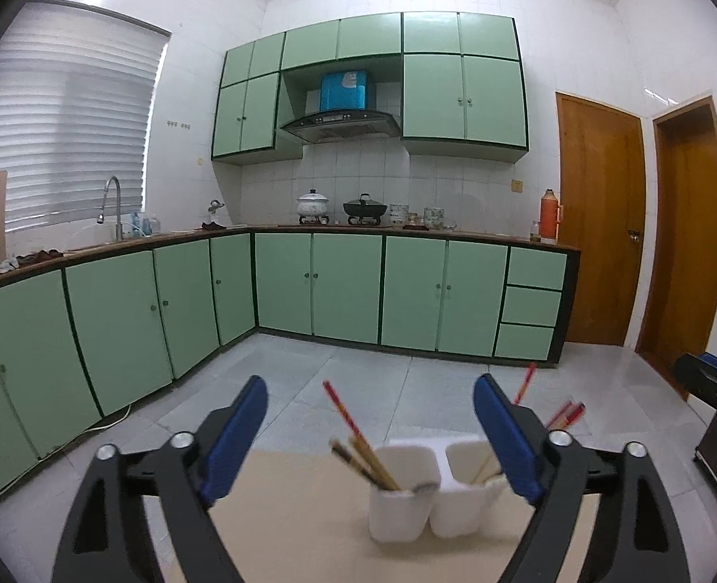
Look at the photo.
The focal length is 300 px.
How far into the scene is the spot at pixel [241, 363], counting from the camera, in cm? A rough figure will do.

170

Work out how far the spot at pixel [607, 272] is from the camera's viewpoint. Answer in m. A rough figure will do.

1.79

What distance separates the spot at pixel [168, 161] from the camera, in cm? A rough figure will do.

168

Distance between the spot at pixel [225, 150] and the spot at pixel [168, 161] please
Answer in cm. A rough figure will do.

50

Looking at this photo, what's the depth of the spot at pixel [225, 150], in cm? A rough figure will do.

203

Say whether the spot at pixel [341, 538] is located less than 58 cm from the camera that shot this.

yes

